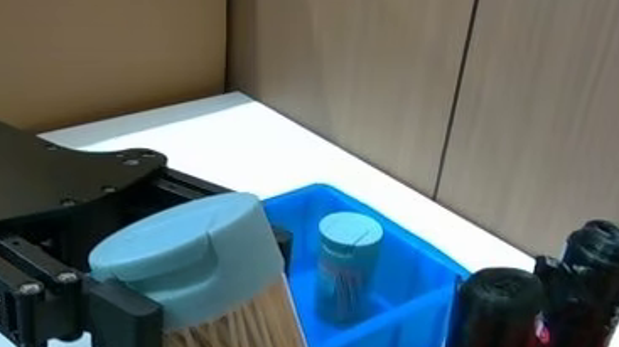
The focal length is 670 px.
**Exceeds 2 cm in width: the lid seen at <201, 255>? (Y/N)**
Y

